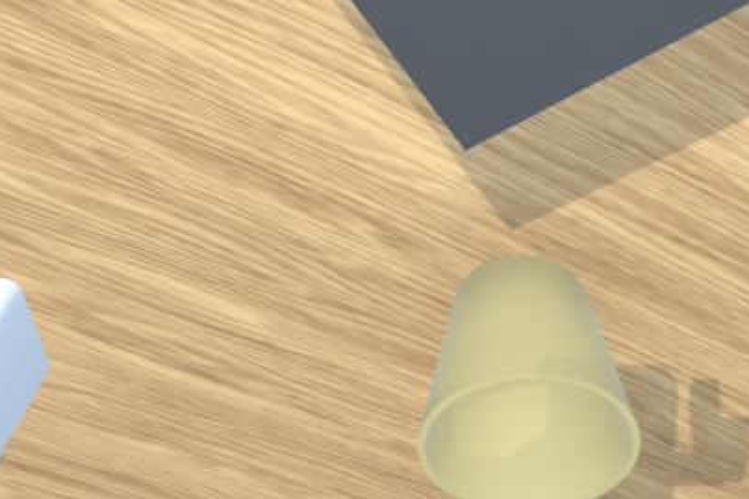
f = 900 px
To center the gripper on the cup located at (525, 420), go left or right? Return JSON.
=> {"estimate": "right"}
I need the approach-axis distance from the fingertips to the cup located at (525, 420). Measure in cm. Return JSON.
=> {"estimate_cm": 21.1}
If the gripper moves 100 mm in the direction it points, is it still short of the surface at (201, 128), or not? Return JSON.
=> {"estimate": true}
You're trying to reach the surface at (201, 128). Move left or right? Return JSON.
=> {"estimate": "left"}
